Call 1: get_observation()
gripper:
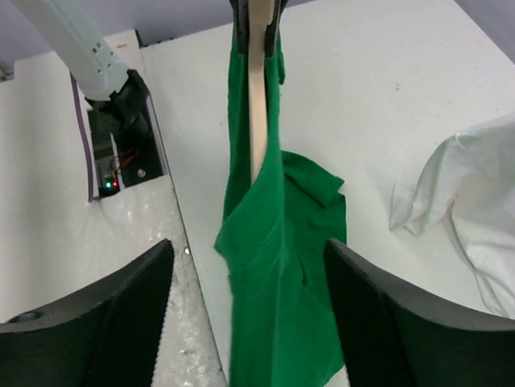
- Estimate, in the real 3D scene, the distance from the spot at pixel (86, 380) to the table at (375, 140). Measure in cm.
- ~63.6 centimeters.
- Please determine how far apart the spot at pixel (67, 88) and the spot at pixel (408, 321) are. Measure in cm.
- ~81.7 centimeters.
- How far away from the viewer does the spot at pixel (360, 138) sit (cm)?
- ~64.8 centimeters.
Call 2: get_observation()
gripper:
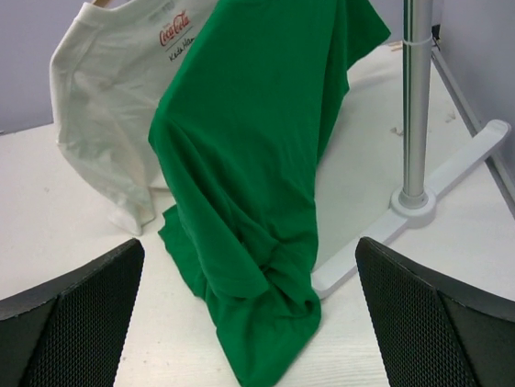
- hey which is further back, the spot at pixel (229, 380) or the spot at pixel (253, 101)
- The spot at pixel (229, 380).
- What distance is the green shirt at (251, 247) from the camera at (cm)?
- ~37.8 centimeters.
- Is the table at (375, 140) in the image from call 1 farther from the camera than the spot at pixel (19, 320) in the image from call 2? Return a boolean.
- True
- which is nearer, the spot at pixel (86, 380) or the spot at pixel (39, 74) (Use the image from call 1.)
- The spot at pixel (86, 380).
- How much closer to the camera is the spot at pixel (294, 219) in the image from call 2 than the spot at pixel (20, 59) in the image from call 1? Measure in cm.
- 28.6 centimeters.
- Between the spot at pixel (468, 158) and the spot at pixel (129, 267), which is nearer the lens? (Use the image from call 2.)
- The spot at pixel (129, 267).
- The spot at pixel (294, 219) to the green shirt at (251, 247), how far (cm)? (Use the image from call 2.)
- ~12.1 centimeters.
